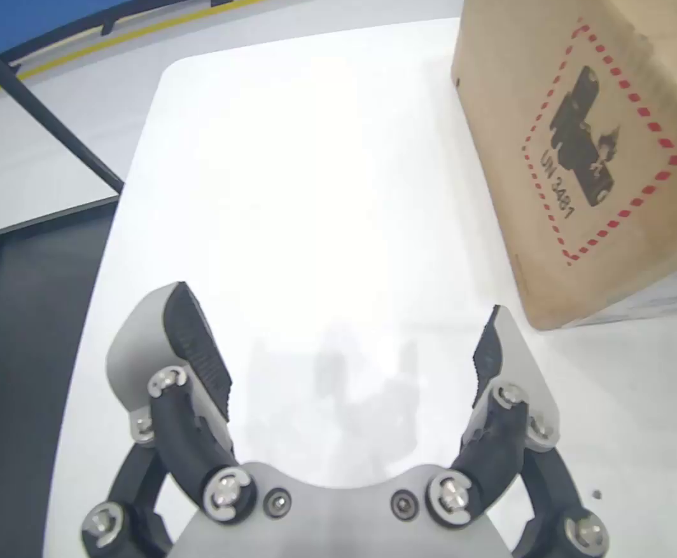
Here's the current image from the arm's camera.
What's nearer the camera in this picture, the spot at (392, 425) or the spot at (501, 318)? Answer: The spot at (501, 318)
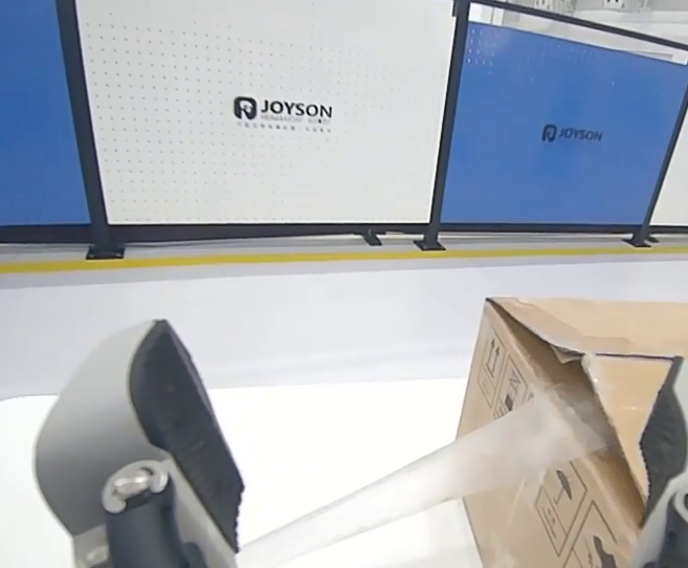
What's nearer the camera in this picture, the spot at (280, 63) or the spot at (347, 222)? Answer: The spot at (280, 63)
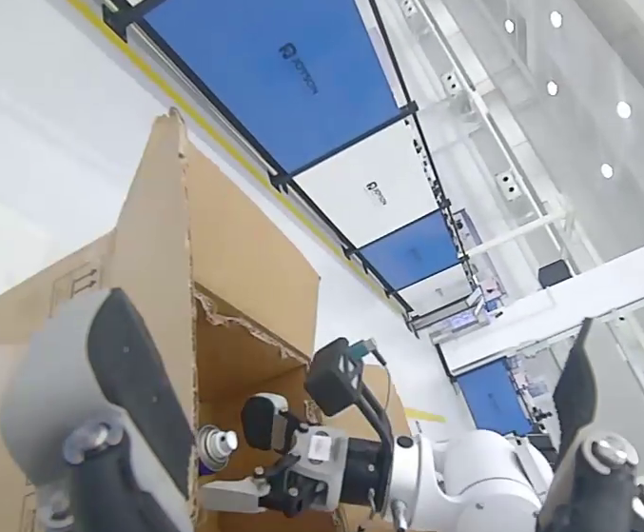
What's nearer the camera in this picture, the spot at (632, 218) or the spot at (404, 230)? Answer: The spot at (404, 230)
